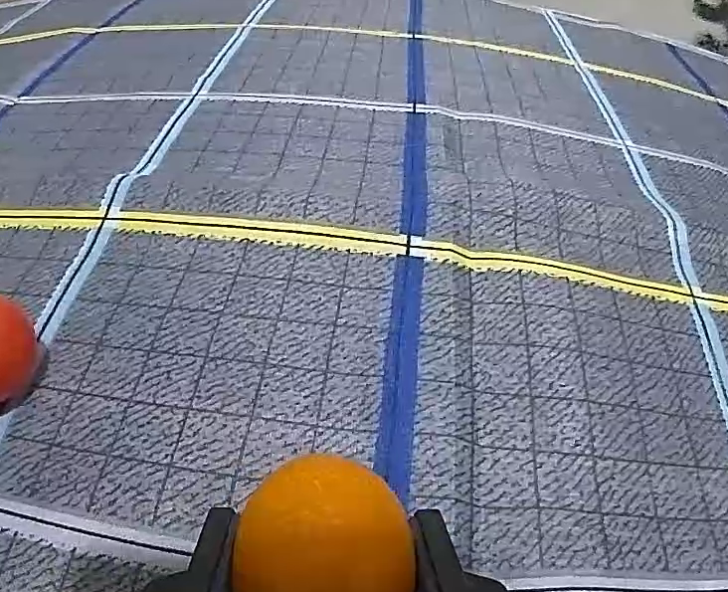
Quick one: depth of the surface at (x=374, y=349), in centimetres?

About 16.3 cm.

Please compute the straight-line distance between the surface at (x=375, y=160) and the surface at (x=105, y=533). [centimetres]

About 16.8 cm.

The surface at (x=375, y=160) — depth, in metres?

About 0.235 m.

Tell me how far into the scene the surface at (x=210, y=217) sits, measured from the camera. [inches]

About 7.9 in.

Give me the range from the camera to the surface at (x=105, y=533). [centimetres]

About 11.9 cm.

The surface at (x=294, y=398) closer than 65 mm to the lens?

No.

